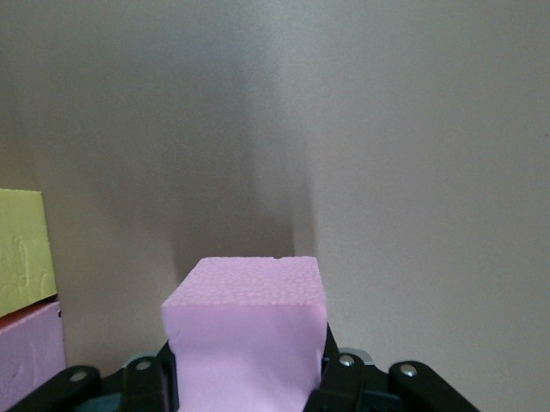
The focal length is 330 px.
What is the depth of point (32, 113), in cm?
20.2
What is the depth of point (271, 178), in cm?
20.9
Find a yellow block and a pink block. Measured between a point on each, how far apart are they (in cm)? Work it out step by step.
Yellow block: at (21, 249), depth ≈ 17.9 cm
Pink block: at (30, 352), depth ≈ 17.4 cm
Offset in the image plane ≈ 5.5 cm
Depth offset = 17.9 − 17.4 = 0.5 cm
Straight-line distance = √(offset in the image plane² + depth offset²) = √(5.5² + 0.5²) = 5.5 cm
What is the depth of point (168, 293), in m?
0.207
